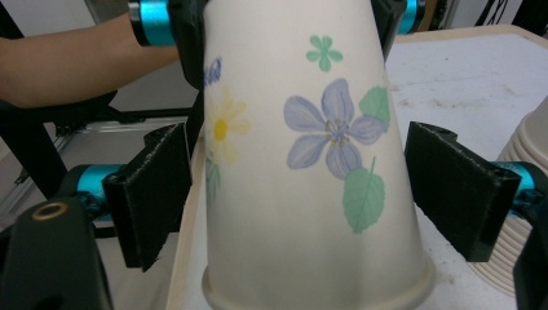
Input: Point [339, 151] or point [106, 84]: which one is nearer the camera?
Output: Point [339, 151].
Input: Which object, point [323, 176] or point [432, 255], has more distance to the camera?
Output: Point [432, 255].
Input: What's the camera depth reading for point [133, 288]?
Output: ~33.7 cm.
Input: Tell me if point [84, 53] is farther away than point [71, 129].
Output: No.
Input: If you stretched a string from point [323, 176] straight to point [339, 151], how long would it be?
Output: ~0.7 cm.
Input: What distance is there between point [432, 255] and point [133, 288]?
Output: ~32.6 cm.
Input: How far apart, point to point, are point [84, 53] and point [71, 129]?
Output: ~141.5 cm.
